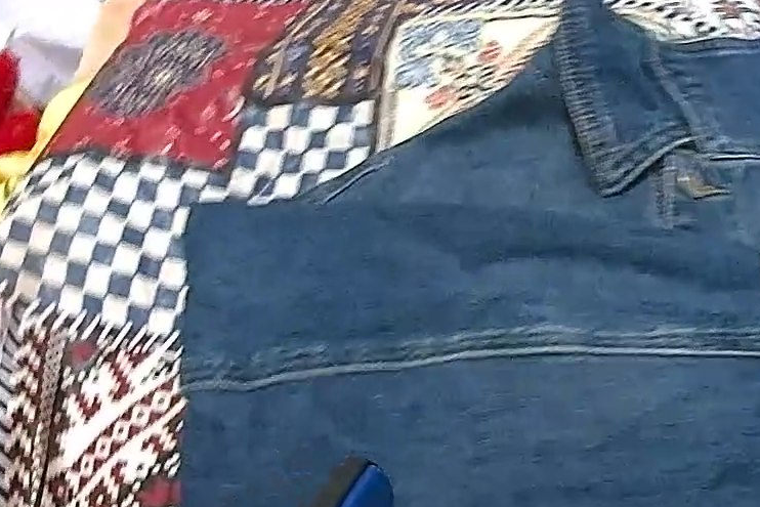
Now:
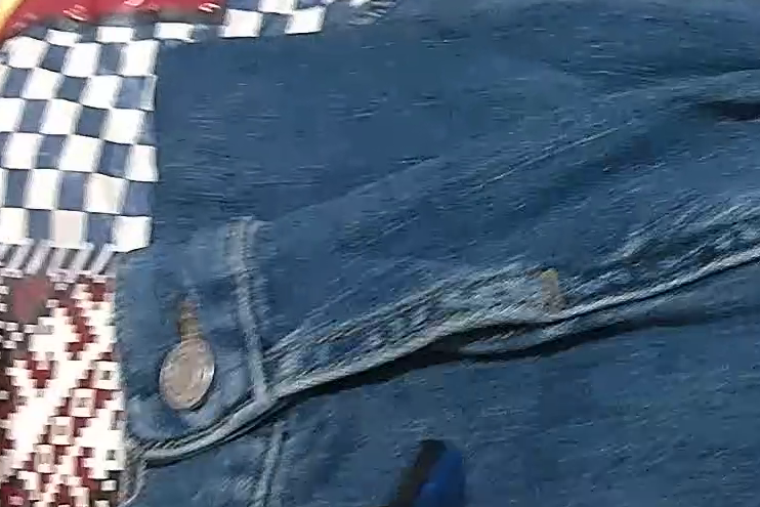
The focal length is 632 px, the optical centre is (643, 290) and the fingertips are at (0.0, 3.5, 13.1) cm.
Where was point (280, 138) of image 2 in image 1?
[271, 279]
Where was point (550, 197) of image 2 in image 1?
[429, 332]
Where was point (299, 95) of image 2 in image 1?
[284, 252]
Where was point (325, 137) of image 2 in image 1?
[300, 281]
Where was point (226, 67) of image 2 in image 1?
[236, 224]
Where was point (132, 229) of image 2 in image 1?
[162, 319]
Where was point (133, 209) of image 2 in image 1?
[163, 304]
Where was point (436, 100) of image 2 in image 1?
[370, 265]
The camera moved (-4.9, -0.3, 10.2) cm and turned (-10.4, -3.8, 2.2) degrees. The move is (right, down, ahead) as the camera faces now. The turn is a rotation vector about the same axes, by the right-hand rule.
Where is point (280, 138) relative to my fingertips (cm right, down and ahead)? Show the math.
Match in image 1: (271, 279)
Lens distortion: too large to triangulate
Estimated depth ≈ 15.6 cm
Right of the camera ≈ -10.4 cm
Down from the camera ≈ -4.4 cm
Offset = (right, down, depth) - fingertips = (-10.4, -4.4, 15.6) - (0.0, 3.5, 13.1) = (-10.4, -7.9, 2.5) cm
If I closed now, would that point be between the fingertips? no
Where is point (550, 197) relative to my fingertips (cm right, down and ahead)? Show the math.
Match in image 1: (429, 332)
Lens distortion: too large to triangulate
Estimated depth ≈ 13.8 cm
Right of the camera = (x - centre x) × depth / focal length = (550 - 643) × 13.8 / 632 = -2.0 cm
Down from the camera = (y - centre y) × depth / focal length = (197 - 290) × 13.8 / 632 = -2.0 cm
Offset = (right, down, depth) - fingertips = (-2.0, -2.0, 13.8) - (0.0, 3.5, 13.1) = (-2.0, -5.5, 0.7) cm
If I closed now, would that point be between the fingertips? no
